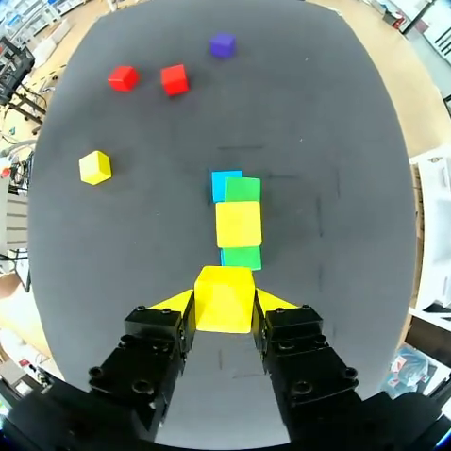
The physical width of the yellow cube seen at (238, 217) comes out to 0.029 meters.
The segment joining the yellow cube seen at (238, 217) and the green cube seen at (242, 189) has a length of 0.040 meters.
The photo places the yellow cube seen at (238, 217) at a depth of 0.132 meters.
